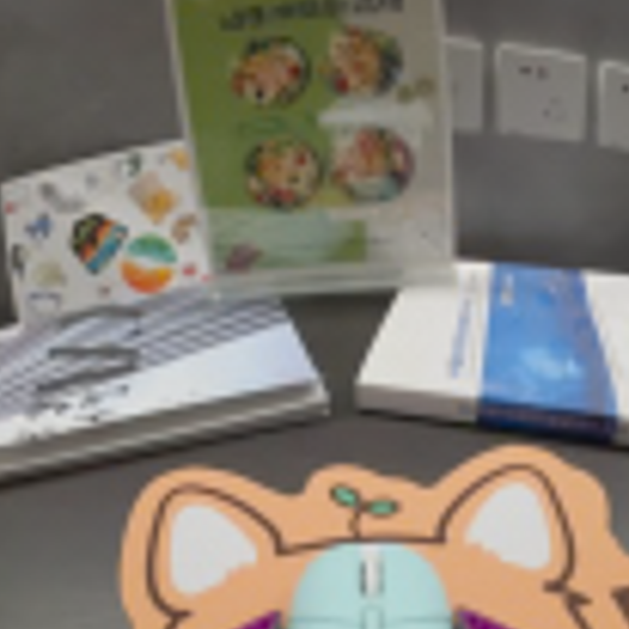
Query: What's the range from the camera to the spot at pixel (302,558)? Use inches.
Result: Close to 8 inches.
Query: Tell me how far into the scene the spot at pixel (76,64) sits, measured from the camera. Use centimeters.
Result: About 46 centimeters.
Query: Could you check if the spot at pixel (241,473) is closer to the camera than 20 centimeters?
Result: no
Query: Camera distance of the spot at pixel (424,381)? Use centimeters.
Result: Somewhere near 31 centimeters.
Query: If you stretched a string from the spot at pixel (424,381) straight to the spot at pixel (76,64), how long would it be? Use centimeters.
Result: Looks like 46 centimeters.
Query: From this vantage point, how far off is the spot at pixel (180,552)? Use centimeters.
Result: Maybe 22 centimeters.
